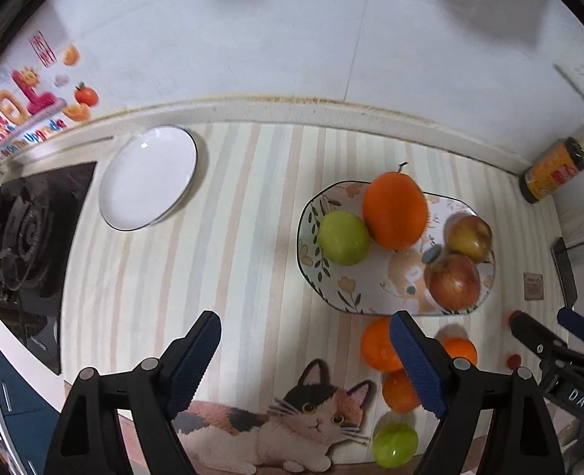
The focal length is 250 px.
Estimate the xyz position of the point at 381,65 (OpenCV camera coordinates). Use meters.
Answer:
(0.108, -0.216, 0.237)

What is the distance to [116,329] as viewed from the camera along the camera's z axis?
26.2cm

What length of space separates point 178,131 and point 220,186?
0.119 metres

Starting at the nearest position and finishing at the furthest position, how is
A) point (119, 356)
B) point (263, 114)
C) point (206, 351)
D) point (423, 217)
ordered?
point (206, 351) → point (423, 217) → point (119, 356) → point (263, 114)

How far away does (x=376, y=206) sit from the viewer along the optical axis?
23.8 centimetres

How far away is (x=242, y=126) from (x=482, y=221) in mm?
367

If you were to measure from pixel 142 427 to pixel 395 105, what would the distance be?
0.402 metres

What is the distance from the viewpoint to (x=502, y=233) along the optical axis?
29.8 cm

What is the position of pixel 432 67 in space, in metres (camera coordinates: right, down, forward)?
(0.172, -0.216, 0.214)

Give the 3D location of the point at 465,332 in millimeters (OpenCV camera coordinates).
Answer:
(235, 129, 256)

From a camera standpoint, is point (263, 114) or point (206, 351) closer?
point (206, 351)

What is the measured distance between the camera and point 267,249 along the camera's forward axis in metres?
0.295

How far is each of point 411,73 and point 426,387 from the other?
0.331 m

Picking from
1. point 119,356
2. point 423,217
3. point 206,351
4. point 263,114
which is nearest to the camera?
point 206,351

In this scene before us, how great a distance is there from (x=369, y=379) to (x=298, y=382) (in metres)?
0.085

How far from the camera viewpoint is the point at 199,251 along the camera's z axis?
0.966 feet

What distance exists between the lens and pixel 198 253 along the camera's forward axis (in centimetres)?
29.4

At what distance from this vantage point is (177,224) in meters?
0.306

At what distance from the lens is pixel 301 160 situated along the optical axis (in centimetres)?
33.3

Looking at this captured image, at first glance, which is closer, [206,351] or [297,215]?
[206,351]

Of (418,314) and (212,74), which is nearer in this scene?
(418,314)

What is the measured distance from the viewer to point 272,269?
287 millimetres

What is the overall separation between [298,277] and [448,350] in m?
0.200
